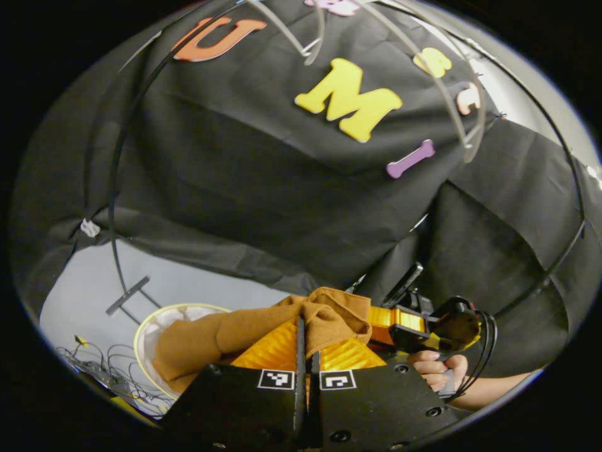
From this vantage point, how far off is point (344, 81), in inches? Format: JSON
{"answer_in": 18.9}
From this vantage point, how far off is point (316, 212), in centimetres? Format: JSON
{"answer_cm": 86.4}
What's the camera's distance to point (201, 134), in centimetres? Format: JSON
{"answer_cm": 55.6}
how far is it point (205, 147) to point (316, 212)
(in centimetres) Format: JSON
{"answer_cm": 54.3}
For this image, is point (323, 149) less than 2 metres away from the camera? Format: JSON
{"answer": true}
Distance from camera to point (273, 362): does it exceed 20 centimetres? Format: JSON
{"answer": false}
